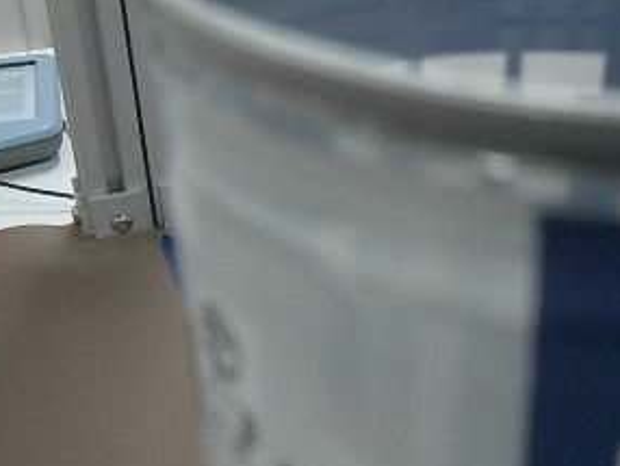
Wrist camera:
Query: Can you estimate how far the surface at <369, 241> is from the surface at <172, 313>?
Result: 13.9 inches.
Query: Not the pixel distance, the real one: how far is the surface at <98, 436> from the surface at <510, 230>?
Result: 11.9 inches.
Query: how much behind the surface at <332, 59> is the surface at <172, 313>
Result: 13.4 inches.
